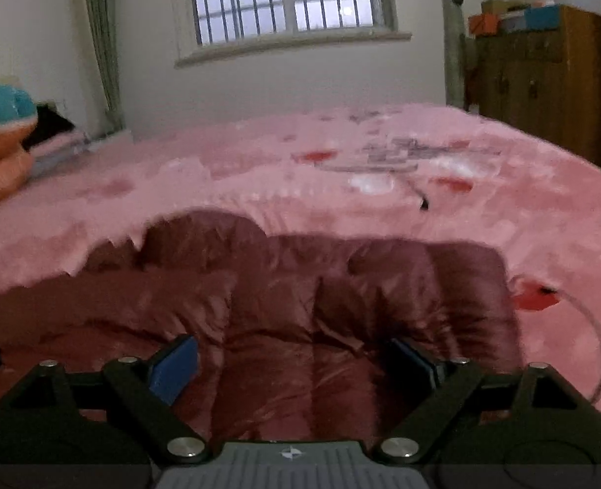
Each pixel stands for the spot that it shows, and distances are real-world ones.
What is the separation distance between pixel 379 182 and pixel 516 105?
148.0 cm

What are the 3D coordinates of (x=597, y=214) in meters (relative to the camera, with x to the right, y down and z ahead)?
(0.347, -0.042, 0.330)

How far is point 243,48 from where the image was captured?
81.60 inches

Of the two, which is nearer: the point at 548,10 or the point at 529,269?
the point at 529,269

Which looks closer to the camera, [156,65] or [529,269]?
[529,269]

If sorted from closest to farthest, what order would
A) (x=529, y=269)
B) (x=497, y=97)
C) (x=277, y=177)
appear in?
(x=529, y=269), (x=277, y=177), (x=497, y=97)

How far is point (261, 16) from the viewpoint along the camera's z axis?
6.972ft

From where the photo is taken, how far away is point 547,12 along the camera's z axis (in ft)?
3.31

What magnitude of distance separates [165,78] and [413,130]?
1997 millimetres

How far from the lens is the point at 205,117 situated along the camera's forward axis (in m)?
2.26

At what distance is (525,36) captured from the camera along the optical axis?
122.3cm

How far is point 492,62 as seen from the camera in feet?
5.21

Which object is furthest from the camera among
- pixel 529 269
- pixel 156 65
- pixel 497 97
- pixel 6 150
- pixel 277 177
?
pixel 156 65

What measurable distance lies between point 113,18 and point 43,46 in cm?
54.6

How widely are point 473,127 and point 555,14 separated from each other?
88.3cm

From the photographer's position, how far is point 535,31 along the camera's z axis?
1.13 m

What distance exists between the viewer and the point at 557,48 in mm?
1027

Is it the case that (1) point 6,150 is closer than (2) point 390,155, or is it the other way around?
(2) point 390,155

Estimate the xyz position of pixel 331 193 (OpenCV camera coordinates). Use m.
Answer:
(0.039, -0.065, 0.461)

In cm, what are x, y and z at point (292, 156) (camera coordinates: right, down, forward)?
(-1.5, -16.3, 67.4)

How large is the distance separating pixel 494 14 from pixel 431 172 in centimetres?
166.1

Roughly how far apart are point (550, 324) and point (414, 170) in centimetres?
34.0

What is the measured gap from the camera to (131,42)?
2.05 meters
